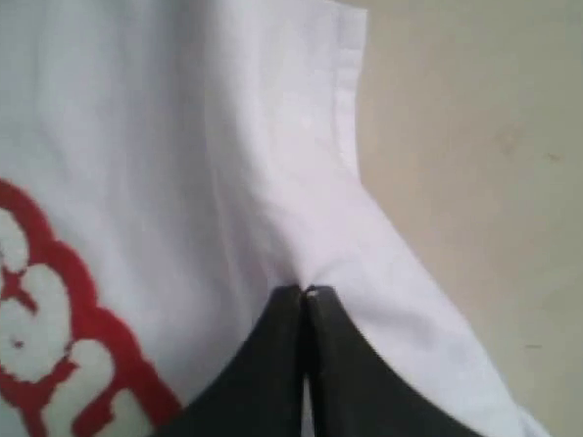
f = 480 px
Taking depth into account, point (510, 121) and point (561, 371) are 9 cm apart.
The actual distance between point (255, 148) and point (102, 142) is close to 6 cm.
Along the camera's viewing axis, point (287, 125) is 15 cm out.
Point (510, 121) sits 16 cm from the camera.
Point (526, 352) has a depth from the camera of 17 cm.
